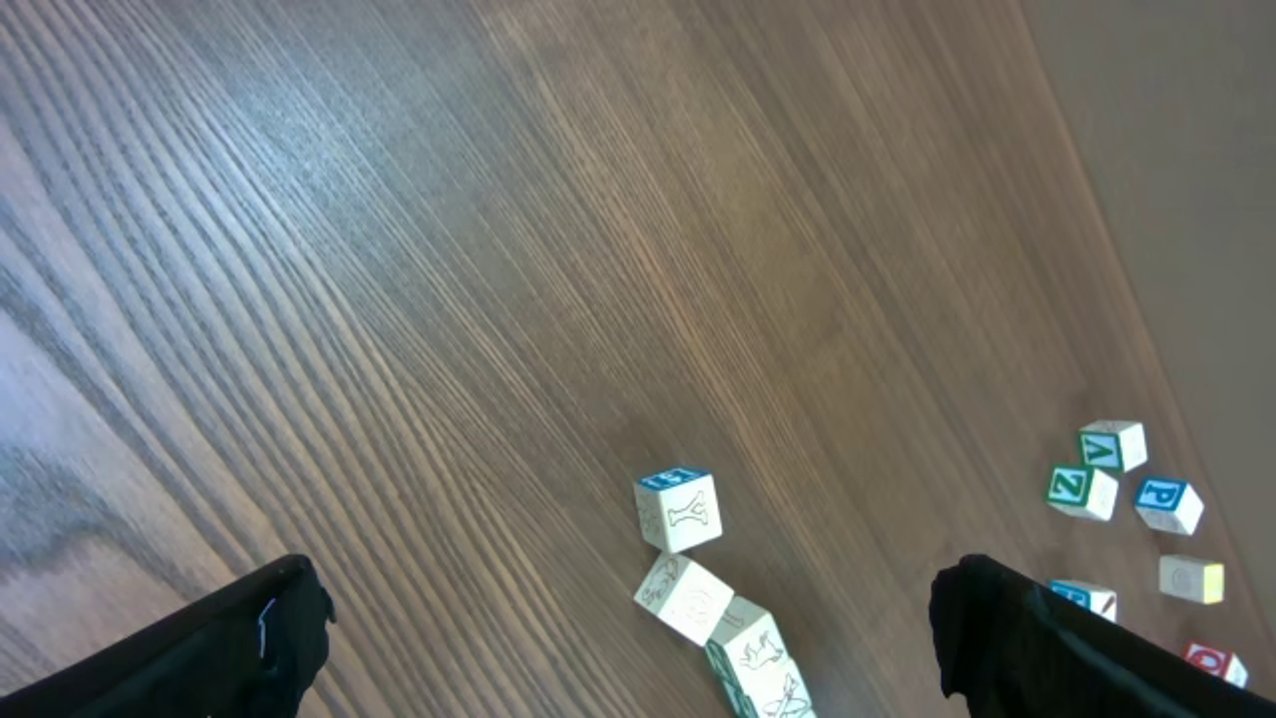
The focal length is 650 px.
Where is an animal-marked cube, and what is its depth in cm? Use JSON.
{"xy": [674, 497], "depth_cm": 29.6}
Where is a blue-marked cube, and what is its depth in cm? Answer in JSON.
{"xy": [1167, 501], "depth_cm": 49.5}
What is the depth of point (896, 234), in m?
0.40
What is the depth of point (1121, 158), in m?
0.47
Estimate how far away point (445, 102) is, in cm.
28.6
